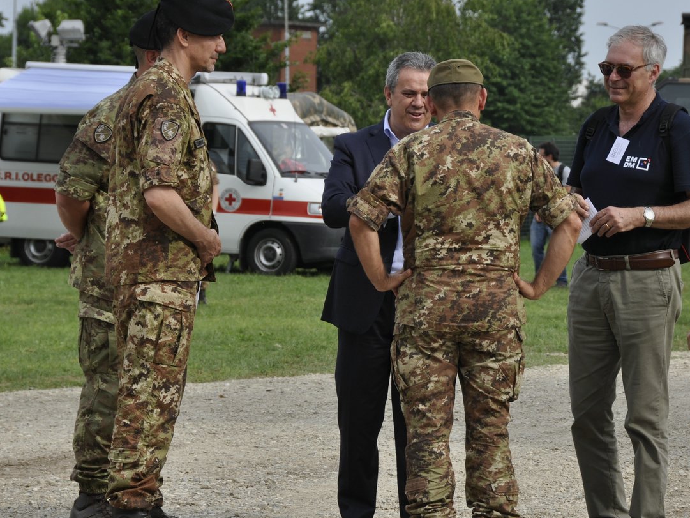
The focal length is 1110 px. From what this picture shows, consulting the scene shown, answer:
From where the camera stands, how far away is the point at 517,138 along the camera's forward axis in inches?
172

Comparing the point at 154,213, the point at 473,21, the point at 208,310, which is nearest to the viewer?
the point at 154,213

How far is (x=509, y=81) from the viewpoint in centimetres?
5773

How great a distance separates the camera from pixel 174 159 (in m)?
4.36

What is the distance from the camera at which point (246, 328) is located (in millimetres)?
11697

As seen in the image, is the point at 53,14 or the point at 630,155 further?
the point at 53,14

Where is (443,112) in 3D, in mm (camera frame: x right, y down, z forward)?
(393, -584, 4413)

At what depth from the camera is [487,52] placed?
30635 millimetres

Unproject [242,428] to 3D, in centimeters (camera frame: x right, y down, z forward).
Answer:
(-67, 111, 736)

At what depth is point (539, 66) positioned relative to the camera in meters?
58.8

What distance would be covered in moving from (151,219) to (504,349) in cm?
148

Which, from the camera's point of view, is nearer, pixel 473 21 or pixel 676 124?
pixel 676 124

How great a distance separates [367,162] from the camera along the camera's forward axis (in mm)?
5039

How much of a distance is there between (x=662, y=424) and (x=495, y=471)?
872 millimetres

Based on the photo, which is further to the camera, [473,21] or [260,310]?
[473,21]

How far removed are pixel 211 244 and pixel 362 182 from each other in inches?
34.1

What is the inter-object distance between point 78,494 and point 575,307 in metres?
2.55

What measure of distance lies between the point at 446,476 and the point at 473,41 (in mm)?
25188

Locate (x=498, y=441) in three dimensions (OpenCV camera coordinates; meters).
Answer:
(0.59, 0.70, 4.29)

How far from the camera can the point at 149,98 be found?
440 cm

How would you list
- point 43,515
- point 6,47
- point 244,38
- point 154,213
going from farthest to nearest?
1. point 6,47
2. point 244,38
3. point 43,515
4. point 154,213

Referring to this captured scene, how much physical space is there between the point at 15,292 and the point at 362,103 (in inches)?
676

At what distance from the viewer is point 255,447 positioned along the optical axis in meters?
6.86
